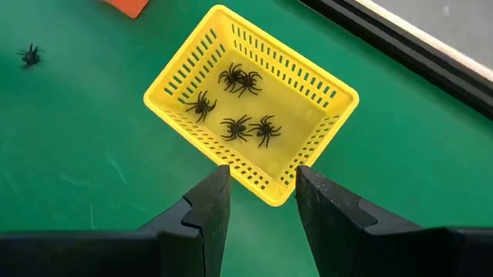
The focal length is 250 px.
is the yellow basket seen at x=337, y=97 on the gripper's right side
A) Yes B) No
A) Yes
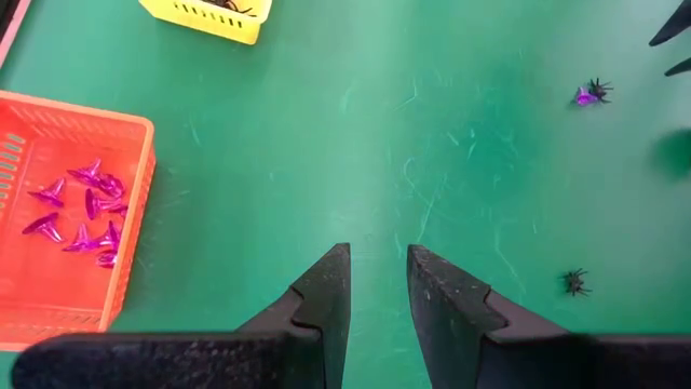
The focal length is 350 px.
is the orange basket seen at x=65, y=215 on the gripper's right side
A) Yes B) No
B) No
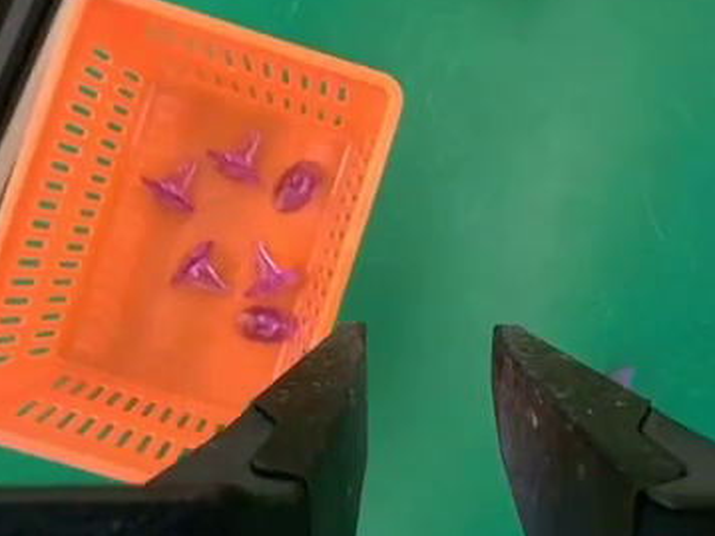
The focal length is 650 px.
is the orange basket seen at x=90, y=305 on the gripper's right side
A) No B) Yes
A) No
